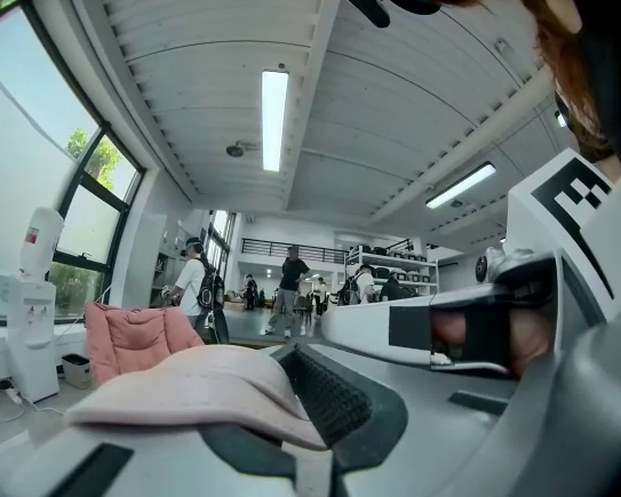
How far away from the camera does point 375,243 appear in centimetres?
523.6

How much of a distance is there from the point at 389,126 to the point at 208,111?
6.857 feet

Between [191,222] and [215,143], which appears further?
[191,222]

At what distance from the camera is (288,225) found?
543.2 centimetres

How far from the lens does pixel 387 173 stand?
2.549 m

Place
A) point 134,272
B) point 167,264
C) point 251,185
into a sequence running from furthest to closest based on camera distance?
point 251,185 → point 167,264 → point 134,272

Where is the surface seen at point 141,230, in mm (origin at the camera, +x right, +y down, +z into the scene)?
(-2175, -278, 1655)

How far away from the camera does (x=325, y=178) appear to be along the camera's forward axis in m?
2.817

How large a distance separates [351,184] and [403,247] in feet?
10.063

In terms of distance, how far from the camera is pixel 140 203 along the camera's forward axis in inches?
67.94

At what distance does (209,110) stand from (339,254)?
4.766 meters

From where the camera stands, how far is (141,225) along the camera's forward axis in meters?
1.668

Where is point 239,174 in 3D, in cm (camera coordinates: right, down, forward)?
(-117.3, -127.7, 267.9)

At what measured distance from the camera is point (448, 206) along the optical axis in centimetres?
314.1

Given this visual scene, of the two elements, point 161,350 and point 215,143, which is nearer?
point 161,350

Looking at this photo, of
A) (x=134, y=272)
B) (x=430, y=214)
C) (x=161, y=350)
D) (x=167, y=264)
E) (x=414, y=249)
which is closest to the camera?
(x=161, y=350)

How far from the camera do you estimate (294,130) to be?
1843 millimetres

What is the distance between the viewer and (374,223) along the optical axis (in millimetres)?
3939

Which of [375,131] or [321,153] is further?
[321,153]

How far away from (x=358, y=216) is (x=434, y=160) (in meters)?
1.975

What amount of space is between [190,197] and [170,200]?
571 millimetres

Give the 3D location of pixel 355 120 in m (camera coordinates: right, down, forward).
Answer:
(0.530, -1.462, 1.740)

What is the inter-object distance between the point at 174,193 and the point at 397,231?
4795mm
